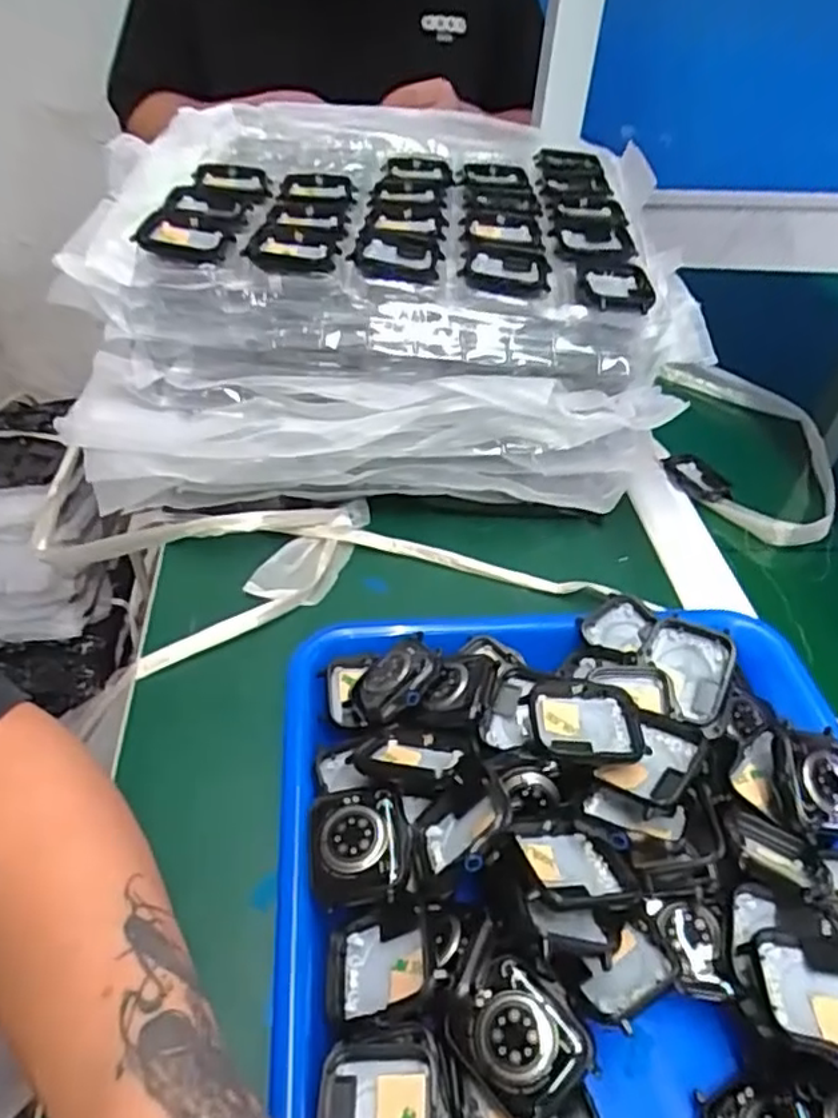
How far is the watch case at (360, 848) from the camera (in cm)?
28.1
